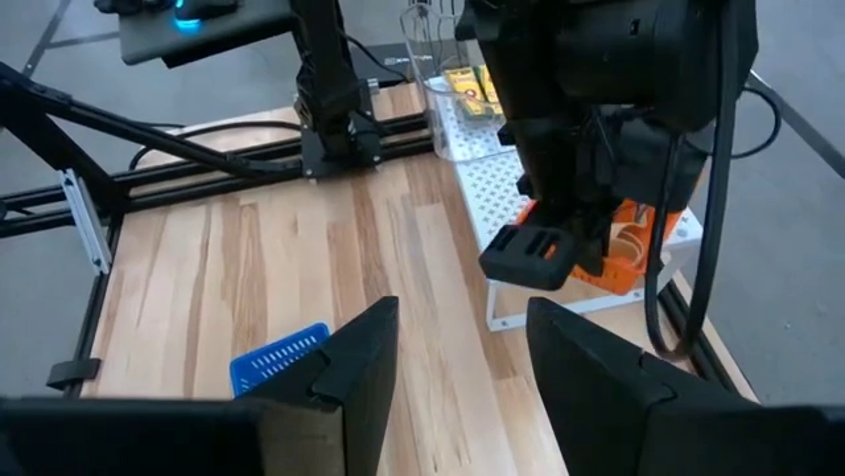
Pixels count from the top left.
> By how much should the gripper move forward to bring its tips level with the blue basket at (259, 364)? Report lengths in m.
0.305 m
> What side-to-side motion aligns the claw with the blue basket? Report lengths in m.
0.197 m to the left
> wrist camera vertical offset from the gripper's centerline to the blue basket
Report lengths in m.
0.242 m down
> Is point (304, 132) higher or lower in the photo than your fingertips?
higher
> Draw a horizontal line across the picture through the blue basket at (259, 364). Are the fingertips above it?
yes
